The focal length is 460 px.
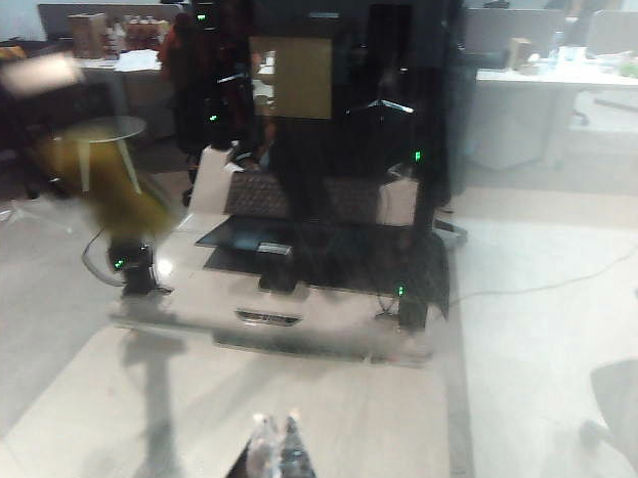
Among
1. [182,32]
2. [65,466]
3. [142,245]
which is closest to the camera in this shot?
[65,466]

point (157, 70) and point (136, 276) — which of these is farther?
point (157, 70)

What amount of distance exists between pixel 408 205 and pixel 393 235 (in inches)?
4.97

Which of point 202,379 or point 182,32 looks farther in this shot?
point 182,32

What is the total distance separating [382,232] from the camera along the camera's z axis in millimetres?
1220

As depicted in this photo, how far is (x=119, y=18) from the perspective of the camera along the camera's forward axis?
3640mm

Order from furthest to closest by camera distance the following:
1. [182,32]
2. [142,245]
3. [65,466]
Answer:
[182,32], [142,245], [65,466]

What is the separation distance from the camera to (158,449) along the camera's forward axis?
0.76 meters

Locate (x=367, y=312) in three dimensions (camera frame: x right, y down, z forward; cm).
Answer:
(10.4, 15.9, 100.3)

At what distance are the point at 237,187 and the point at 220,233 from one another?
19.7 cm

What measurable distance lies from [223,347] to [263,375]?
4.54 inches

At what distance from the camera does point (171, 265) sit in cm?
115.4

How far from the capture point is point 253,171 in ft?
4.50

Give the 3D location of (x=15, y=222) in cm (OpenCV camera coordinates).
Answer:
(-186.7, -10.1, 290.3)

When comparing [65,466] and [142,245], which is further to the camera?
[142,245]

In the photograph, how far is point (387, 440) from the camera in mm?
771

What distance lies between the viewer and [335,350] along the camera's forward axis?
3.086ft

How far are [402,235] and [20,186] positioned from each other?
3198 mm

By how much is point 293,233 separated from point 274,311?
0.27 metres

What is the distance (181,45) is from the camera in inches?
109.02

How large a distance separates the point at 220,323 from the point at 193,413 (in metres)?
0.20

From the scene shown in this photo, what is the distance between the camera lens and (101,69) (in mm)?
3422

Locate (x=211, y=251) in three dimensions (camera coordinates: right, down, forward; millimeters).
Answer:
(-278, 32, 1206)
